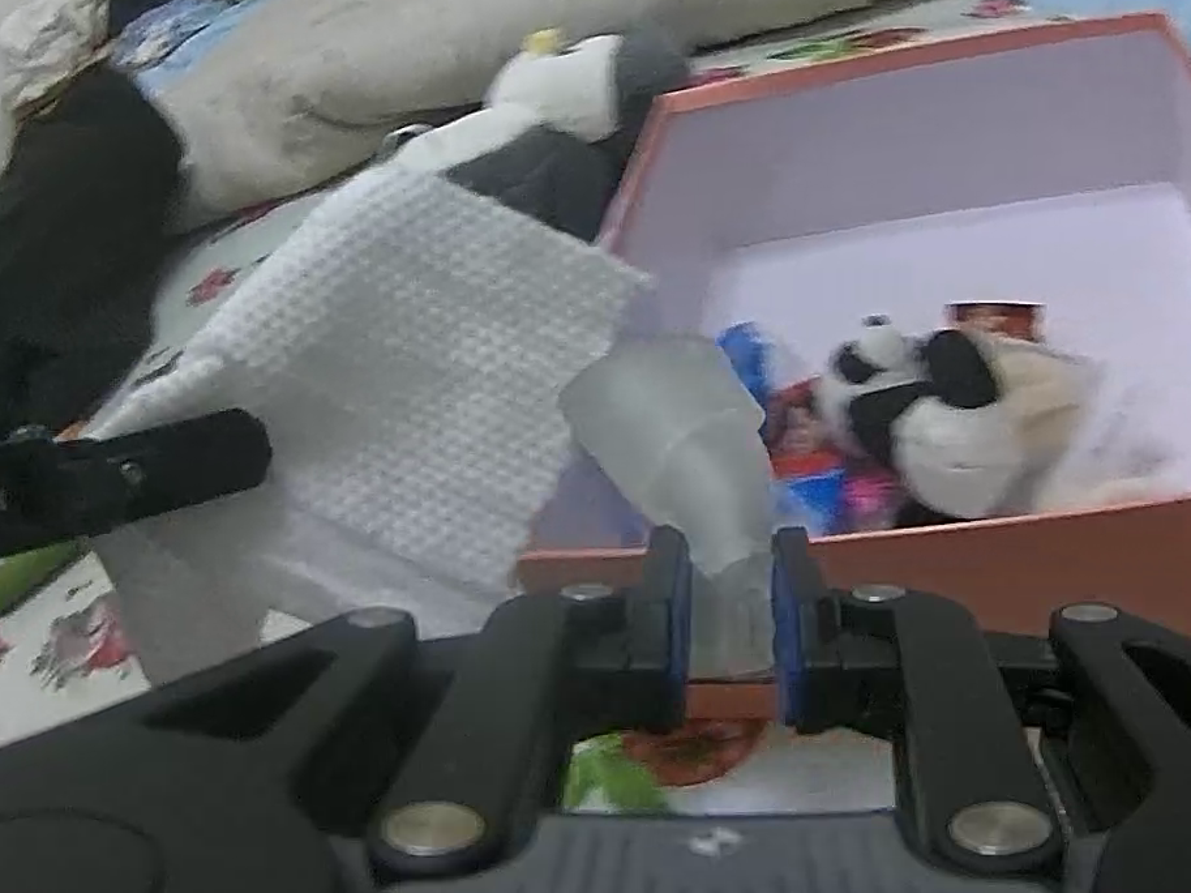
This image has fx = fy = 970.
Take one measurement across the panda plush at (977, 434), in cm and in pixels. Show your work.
Real span ≈ 11.2 cm
Endpoints: (820, 411), (1065, 447)
Span in the image = √((1065 − 820)² + (447 − 411)²) = 248 px
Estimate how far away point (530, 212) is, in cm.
62.0
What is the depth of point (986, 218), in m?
0.58
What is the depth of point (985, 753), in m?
0.07
